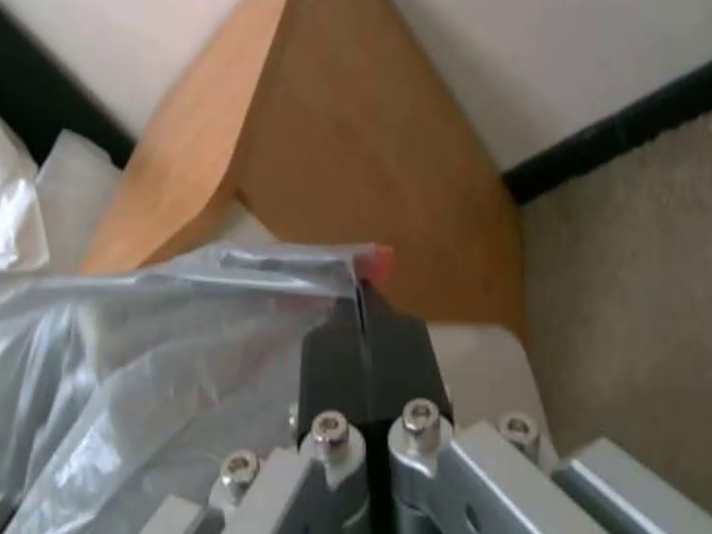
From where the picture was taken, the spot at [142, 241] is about 16 inches away.
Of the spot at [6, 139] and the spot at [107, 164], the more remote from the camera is the spot at [107, 164].
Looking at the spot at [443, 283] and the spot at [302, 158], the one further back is the spot at [443, 283].
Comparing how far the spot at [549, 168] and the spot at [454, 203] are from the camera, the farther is the spot at [549, 168].
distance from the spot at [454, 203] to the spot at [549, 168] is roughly 8 inches
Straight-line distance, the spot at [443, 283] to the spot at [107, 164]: 23 inches.
